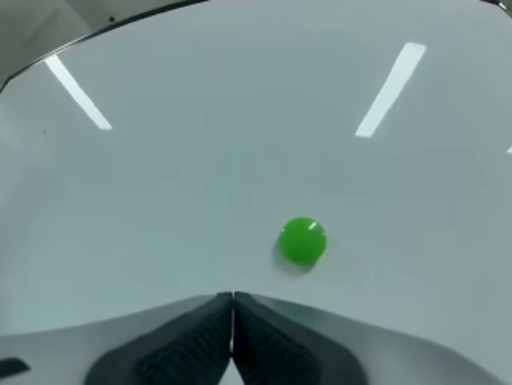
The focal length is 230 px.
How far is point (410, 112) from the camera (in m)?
0.17
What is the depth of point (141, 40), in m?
0.33
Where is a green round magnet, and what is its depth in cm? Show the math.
Pixel: (304, 241)
Edge pixels: (281, 231), (324, 252)
Size in the image = √((324 − 281)² + (252 − 231)²) = 48 px
Actual size ≈ 3.1 cm
Distance from the camera = focal length × actual size / size in the image = 230 × 3.1 / 48 = 14.9 cm
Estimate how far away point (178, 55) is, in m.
0.28
